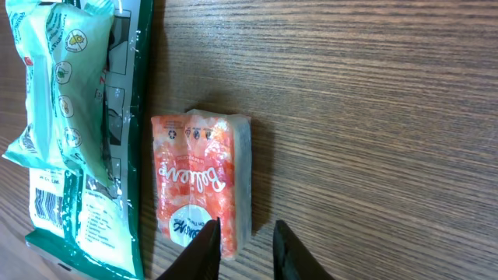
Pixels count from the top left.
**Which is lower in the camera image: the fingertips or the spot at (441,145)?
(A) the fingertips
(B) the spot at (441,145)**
A

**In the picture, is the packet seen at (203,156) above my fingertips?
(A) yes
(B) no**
A

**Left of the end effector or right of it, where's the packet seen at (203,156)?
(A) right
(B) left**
B

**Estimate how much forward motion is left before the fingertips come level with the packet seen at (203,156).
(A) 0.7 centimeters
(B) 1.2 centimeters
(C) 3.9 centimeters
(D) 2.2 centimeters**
C

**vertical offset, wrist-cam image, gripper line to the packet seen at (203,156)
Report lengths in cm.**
1.1 centimeters up

